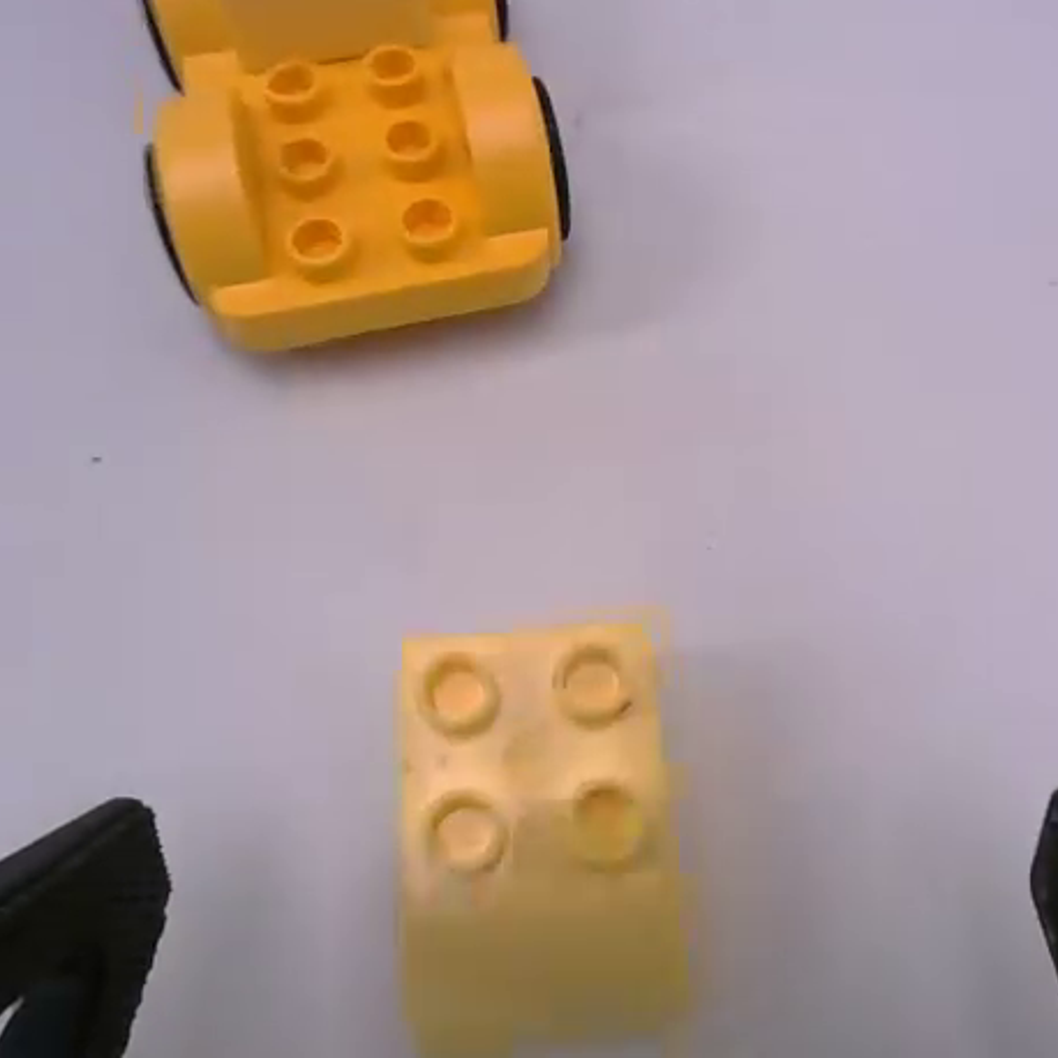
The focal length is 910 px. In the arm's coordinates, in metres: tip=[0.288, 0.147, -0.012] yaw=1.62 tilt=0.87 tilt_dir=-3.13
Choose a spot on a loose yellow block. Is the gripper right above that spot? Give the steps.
Loose yellow block: pixel (541, 874)
Going straight down, the gripper lands at: (593, 851)
Offset right in the picture: about -0.006 m
Offset up in the picture: about -0.002 m
Picture right, in the arm's axes = (cos(yaw), sin(yaw)) = (cos(1.62), sin(1.62)) = (-0.049, 0.999)
Picture up, in the arm's axes = (-sin(yaw), cos(yaw)) = (-0.999, -0.049)
Move = offset right * picture right + offset up * picture up = -0.006 * (-0.049, 0.999) + (-0.002) * (-0.999, -0.049) = (0.002, -0.006) m
Target = tip + move = (0.288, 0.147) + (0.002, -0.006) = (0.290, 0.141) m
Length of the move = sqrt(0.002^2 + (-0.006)^2) = 0.006 m
Lined up (within 0.02 m)? 0.006 < 0.02, so yes
